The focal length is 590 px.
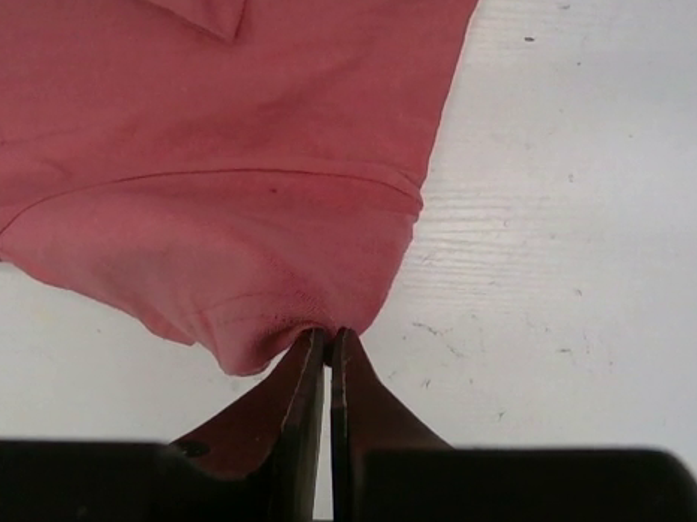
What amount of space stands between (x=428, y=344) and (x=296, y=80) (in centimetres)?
16.5

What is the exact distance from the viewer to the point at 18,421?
0.364 m

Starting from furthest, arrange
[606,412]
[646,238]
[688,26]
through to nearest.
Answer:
[606,412] > [646,238] > [688,26]

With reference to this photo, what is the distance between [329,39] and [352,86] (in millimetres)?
24

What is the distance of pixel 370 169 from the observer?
30.3 cm

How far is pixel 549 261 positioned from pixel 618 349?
73 millimetres

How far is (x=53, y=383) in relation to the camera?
0.355 metres

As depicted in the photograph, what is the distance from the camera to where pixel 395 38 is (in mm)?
284

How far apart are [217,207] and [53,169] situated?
0.292 ft

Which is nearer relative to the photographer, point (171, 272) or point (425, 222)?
point (171, 272)

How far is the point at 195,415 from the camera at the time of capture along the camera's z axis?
0.361 metres

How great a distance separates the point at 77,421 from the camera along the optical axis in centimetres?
36.3

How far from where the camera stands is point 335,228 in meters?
0.307

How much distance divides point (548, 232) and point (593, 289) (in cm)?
4.5

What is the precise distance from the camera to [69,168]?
30.7 centimetres

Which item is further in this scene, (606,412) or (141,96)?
(606,412)

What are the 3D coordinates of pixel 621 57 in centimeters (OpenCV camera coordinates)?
(13.6, -10.1, 29.1)

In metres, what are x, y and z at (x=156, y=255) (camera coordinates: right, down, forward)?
(-0.094, -0.003, 0.288)

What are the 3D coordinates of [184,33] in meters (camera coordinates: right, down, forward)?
(-0.079, -0.110, 0.286)

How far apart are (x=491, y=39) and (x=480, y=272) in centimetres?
12.2

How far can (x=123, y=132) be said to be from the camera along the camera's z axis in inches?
11.86

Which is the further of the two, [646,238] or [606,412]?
[606,412]

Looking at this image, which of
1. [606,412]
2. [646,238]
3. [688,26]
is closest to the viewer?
[688,26]
